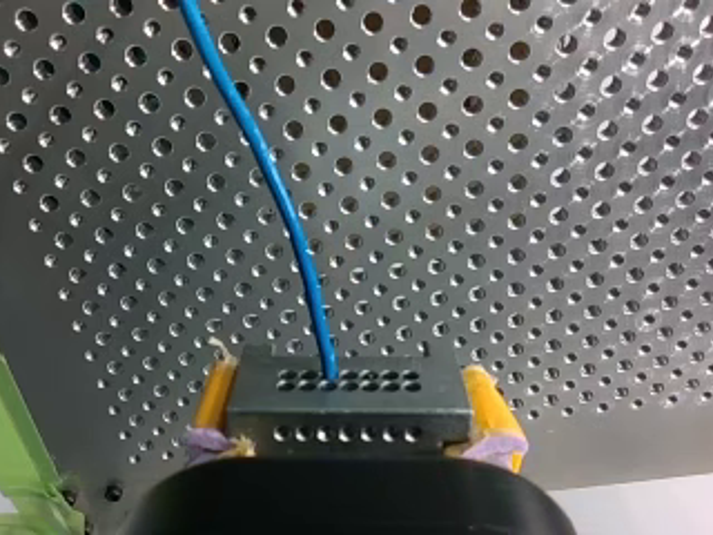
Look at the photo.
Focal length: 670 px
Input: closer one? the surface at (219, 293) / the surface at (203, 110)
Output: That's the surface at (203, 110).
Input: closer one? the surface at (551, 442) / the surface at (72, 72)
Output: That's the surface at (72, 72).
Input: From the camera, how far is the surface at (315, 228)?
Output: I'd estimate 324 mm.
Input: Give the depth of the surface at (34, 190) relative to the camera.
Output: Maybe 304 mm.
Input: Tell me the distance from the camera to the surface at (649, 163).
Output: Roughly 317 mm.
